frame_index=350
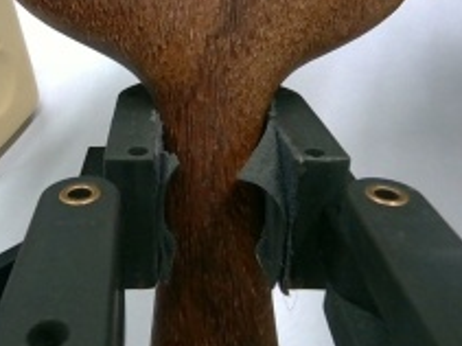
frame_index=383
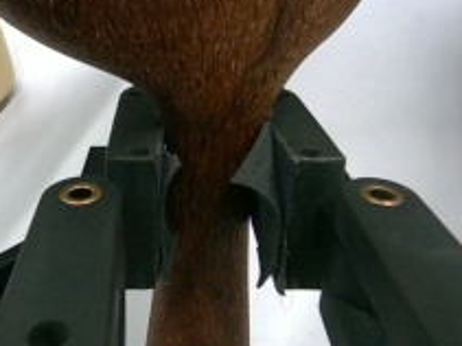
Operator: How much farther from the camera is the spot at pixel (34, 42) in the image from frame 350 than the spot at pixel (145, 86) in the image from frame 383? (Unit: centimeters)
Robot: 23.1
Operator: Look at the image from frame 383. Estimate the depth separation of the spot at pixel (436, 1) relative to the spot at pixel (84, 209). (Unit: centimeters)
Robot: 24.7
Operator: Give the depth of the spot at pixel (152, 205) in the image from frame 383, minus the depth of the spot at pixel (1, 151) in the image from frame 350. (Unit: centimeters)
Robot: -16.1
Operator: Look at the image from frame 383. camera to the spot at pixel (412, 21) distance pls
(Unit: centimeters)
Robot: 30.2
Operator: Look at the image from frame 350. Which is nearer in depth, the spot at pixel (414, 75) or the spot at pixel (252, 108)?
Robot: spot at pixel (252, 108)
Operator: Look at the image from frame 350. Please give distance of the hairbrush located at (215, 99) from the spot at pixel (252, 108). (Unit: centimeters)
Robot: 0.8
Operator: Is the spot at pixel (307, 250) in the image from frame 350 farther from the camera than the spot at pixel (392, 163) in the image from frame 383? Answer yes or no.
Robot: No.
